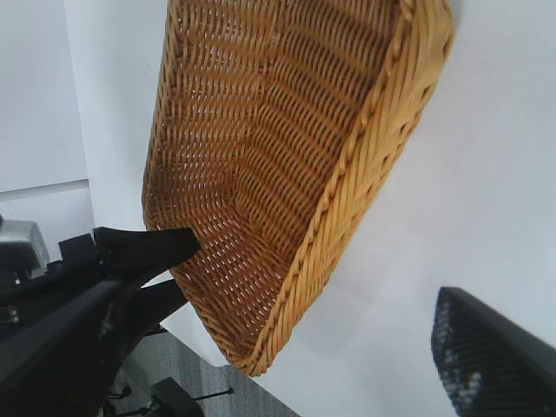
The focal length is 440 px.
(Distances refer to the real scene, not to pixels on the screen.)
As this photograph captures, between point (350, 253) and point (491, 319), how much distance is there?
23.3 centimetres

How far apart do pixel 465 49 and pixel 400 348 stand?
7.91 inches

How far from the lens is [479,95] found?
23.8 centimetres

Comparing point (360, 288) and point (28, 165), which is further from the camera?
point (28, 165)

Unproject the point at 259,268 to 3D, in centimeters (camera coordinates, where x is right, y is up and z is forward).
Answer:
(-2.5, -5.5, 36.4)

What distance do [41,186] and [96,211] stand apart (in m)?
0.103

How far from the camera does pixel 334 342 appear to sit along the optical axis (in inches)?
14.35

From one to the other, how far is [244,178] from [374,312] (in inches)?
6.40

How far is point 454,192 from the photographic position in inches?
10.20

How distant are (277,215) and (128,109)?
32.0 centimetres

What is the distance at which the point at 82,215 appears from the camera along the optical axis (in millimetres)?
797

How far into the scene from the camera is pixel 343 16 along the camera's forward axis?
0.290m

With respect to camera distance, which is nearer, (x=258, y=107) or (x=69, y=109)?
(x=258, y=107)

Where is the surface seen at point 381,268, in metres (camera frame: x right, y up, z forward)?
(0.065, -0.046, 0.311)

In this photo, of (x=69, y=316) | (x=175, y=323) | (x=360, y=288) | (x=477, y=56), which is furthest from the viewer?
(x=175, y=323)

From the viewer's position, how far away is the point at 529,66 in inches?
8.63

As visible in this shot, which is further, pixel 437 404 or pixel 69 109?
pixel 69 109

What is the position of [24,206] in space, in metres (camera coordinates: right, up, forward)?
(-0.447, -0.006, 0.735)

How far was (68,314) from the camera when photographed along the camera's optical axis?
0.095 meters

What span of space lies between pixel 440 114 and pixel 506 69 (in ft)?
0.136

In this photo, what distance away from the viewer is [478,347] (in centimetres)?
9.9

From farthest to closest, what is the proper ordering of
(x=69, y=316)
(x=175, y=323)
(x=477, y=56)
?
(x=175, y=323) → (x=477, y=56) → (x=69, y=316)

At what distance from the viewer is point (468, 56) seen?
240 millimetres
